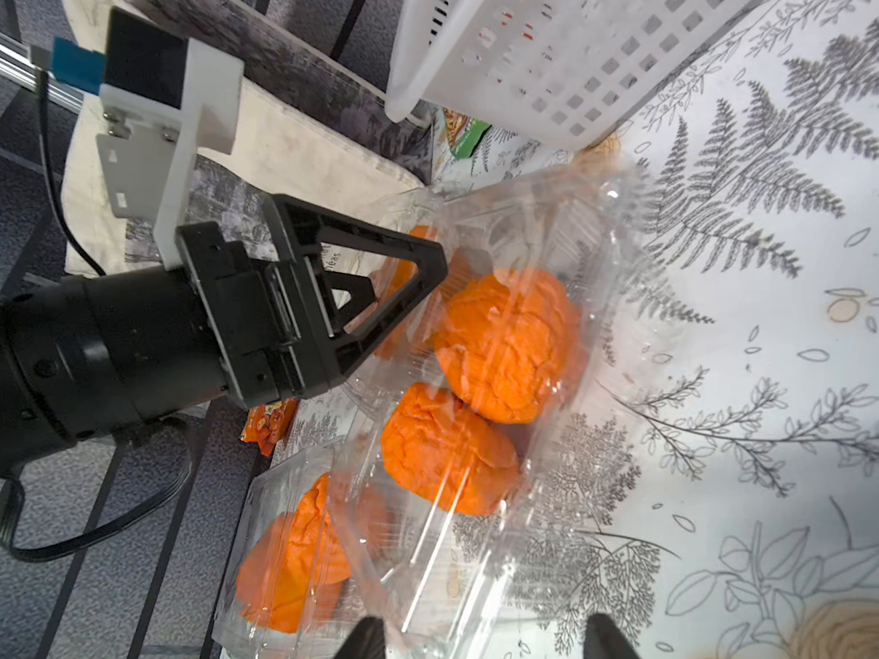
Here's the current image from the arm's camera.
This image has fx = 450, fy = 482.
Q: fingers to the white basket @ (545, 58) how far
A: Roughly 21.9cm.
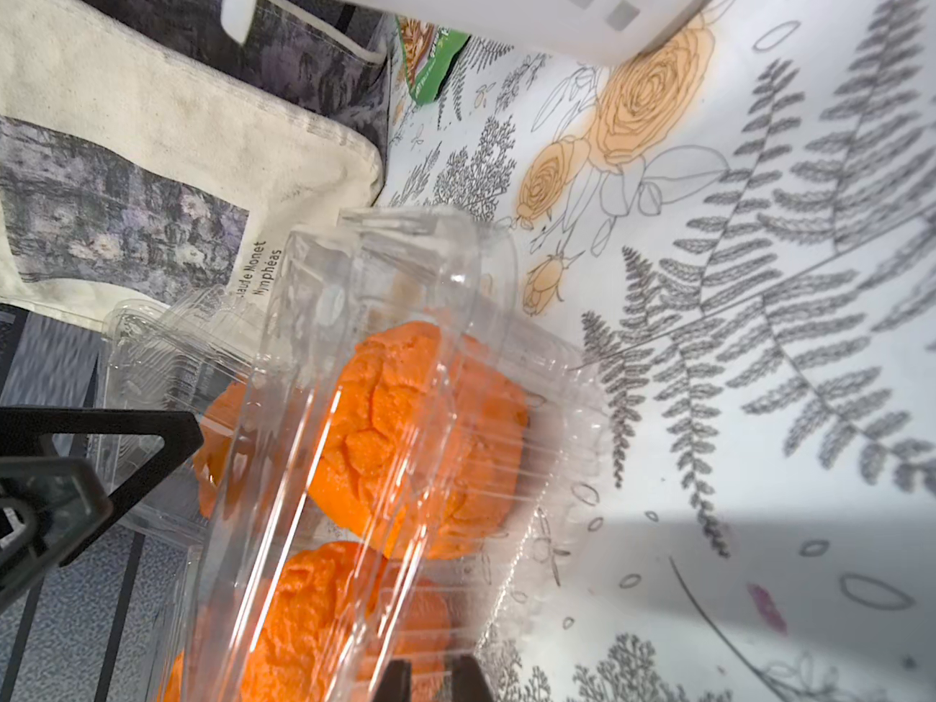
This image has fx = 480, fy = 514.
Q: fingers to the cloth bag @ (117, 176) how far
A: Roughly 41.1cm.
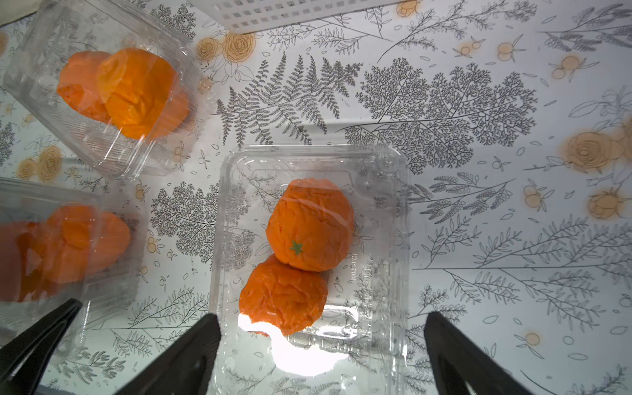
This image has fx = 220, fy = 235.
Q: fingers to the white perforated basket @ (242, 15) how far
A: Roughly 26.2cm.
